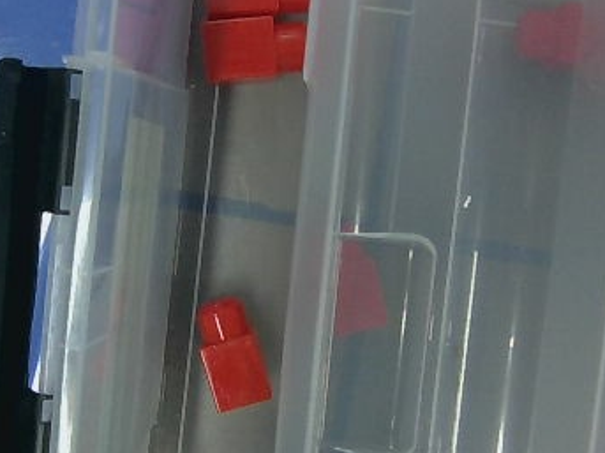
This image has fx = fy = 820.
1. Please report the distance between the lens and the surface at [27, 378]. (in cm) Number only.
29.8
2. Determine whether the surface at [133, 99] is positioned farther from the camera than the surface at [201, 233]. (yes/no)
No
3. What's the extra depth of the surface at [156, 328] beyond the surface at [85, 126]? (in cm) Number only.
13.2
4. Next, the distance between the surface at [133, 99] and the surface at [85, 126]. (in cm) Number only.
3.5
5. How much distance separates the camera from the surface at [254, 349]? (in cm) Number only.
43.0
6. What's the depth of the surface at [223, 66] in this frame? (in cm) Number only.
41.8
